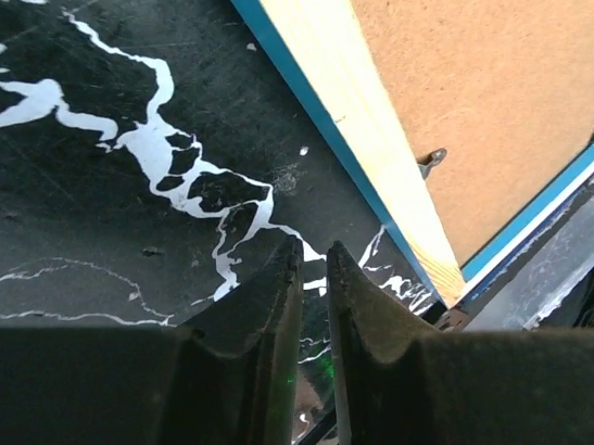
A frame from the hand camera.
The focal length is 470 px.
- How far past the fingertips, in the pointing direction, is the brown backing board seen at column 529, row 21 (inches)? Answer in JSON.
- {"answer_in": 2.0}
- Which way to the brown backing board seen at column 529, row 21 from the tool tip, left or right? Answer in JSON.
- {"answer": "right"}
